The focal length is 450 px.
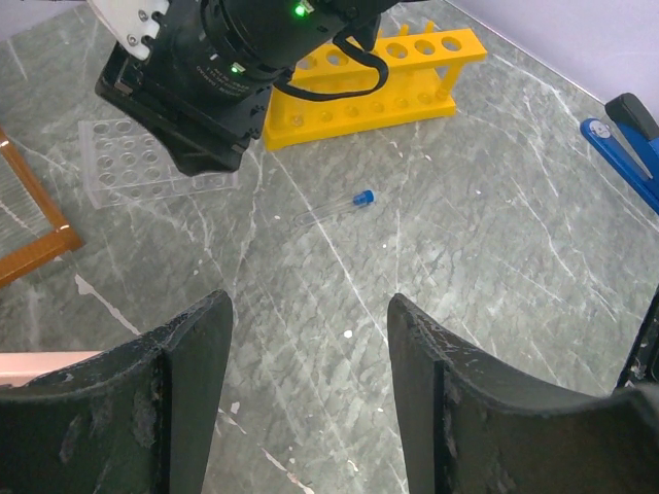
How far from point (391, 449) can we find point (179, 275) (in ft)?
0.757

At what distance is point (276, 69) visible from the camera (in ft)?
0.804

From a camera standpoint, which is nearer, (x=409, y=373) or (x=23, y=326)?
(x=409, y=373)

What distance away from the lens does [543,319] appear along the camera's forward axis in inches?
17.00

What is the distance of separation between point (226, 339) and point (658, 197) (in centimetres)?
57.2

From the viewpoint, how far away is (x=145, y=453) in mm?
79

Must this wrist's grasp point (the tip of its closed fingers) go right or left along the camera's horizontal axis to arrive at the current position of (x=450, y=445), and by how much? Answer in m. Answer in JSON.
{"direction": "right", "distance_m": 0.027}

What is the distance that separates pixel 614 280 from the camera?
468 mm

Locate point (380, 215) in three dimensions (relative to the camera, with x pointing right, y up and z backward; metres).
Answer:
(0.052, 0.032, -0.454)

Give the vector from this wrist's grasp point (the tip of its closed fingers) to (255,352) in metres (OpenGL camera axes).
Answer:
(-0.055, -0.070, -0.223)

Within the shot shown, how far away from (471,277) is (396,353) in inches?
13.21

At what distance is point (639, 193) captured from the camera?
0.529 meters

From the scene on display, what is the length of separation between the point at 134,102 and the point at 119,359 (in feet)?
0.709

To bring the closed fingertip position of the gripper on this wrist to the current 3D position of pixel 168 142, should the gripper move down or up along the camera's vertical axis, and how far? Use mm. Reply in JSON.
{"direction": "up", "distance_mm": 93}

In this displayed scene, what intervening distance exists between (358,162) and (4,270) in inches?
13.20

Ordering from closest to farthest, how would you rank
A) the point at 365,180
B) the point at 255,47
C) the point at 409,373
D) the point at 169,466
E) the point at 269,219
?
the point at 169,466
the point at 409,373
the point at 255,47
the point at 269,219
the point at 365,180

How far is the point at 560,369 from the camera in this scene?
1.349 feet

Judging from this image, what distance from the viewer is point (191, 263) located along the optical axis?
15.62 inches

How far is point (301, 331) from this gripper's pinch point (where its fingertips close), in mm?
244

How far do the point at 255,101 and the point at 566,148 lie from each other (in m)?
0.420

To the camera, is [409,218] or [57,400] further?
[409,218]

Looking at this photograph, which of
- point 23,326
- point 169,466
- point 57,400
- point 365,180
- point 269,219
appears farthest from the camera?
point 365,180

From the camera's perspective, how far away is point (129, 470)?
0.236ft

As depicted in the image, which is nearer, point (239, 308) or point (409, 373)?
point (409, 373)

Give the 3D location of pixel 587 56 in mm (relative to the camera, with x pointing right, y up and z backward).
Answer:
(363, 269, -623)

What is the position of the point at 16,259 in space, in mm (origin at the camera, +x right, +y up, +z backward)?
(-248, -10, -347)

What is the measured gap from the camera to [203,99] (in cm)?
26.9
